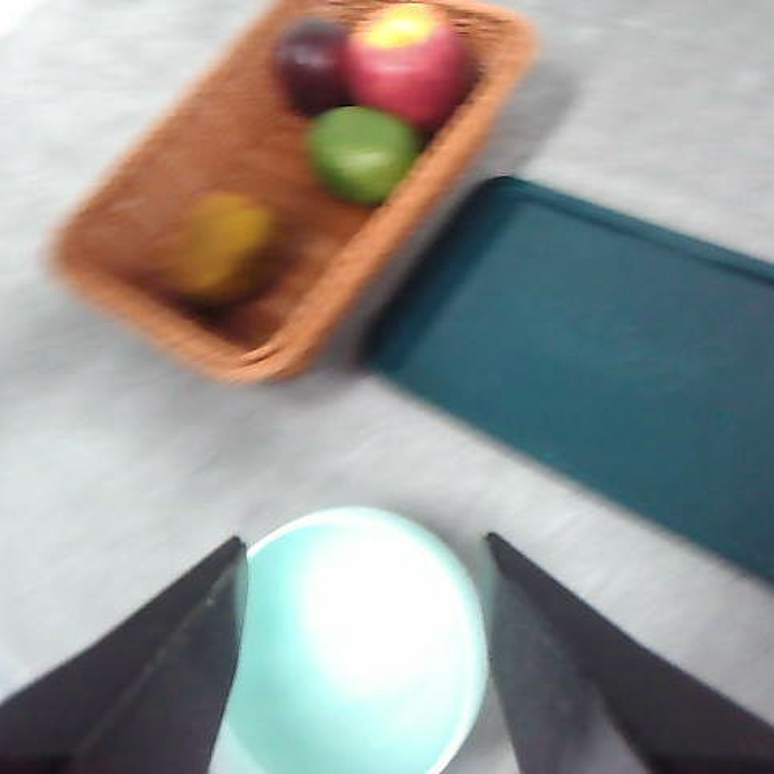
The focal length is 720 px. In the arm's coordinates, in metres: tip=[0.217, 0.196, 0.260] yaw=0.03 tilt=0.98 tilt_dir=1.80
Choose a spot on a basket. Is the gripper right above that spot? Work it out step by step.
Basket: at (234, 136)
Spot straight below the gripper: (511, 745)
Error right in the image ≈ -0.141 m
Error up in the image ≈ 0.371 m
Image right, in the arm's axes = (cos(yaw), sin(yaw)) = (cos(0.03), sin(0.03)) = (1.000, 0.030)
Image up, in the arm's axes = (-sin(yaw), cos(yaw)) = (-0.030, 1.000)
Move = error right × image right + error up × image up = -0.141 × (1.000, 0.030) + 0.371 × (-0.030, 1.000) = (-0.152, 0.367) m
Target = tip + move = (0.217, 0.196) + (-0.152, 0.367) = (0.065, 0.563) m
Distance to move = √((-0.152)² + 0.367²) = 0.397 m
Lined up (within 0.02 m)? 0.397 ≥ 0.02, so no
